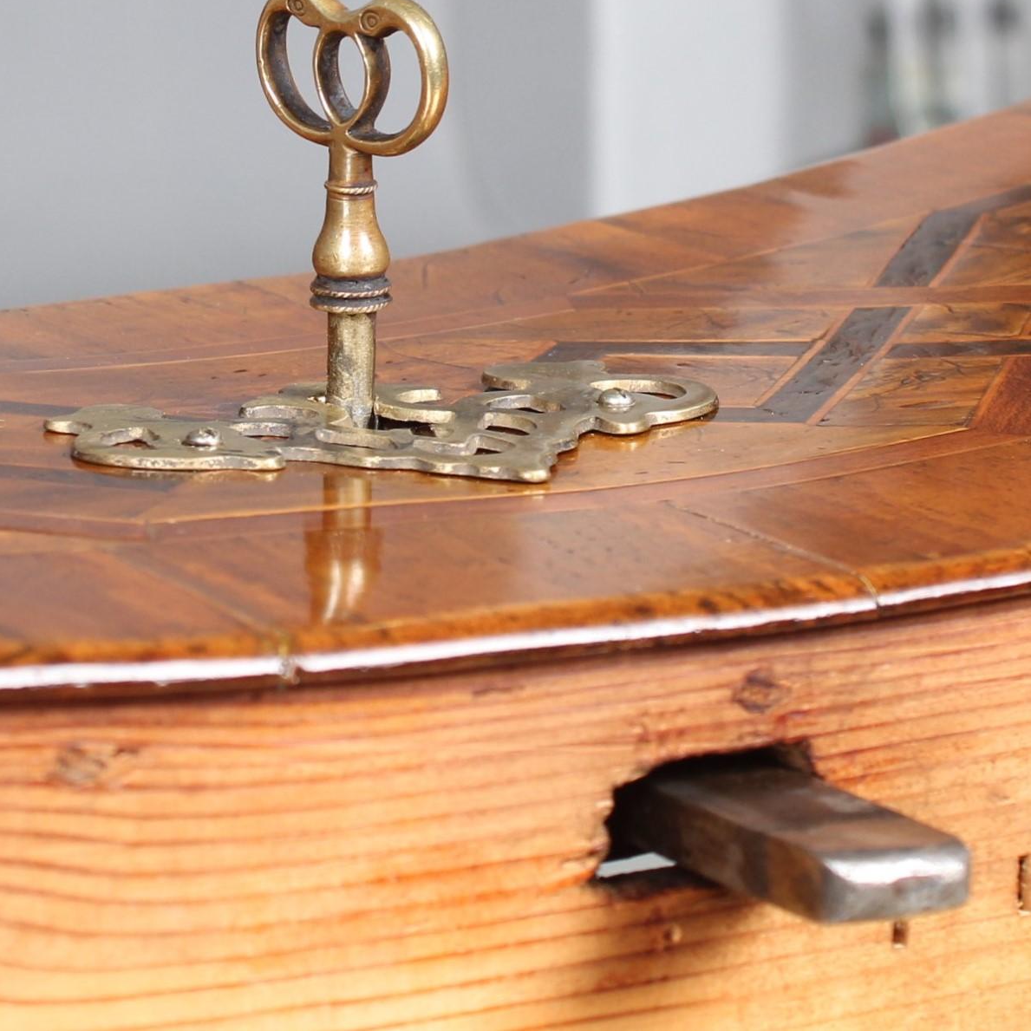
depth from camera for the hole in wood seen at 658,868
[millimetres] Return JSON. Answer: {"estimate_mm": 436}
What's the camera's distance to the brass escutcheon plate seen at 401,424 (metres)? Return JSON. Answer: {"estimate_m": 0.509}
